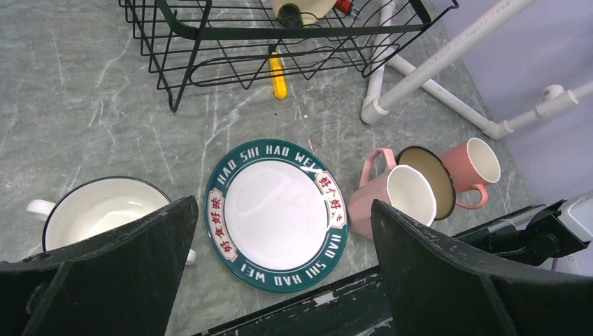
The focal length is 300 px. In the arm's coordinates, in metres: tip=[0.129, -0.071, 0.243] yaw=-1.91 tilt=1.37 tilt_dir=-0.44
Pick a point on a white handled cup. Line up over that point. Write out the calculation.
White handled cup: at (98, 206)
Where the gripper would land: (193, 267)
Error right in the picture ≈ -0.103 m
Error up in the picture ≈ 0.044 m
Picture right, in the arm's axes = (cos(yaw), sin(yaw)) = (cos(-1.91), sin(-1.91)) = (-0.333, -0.943)
Picture up, in the arm's axes = (-sin(yaw), cos(yaw)) = (0.943, -0.333)
Move = error right * picture right + error up * picture up = -0.103 * (-0.333, -0.943) + 0.044 * (0.943, -0.333) = (0.076, 0.082) m
New position = tip + move = (0.129, -0.071) + (0.076, 0.082) = (0.205, 0.011) m
Length of the move = sqrt(0.076^2 + 0.082^2) = 0.112 m
Lined up to begin with (within 0.02 m)? 0.112 >= 0.02, so no
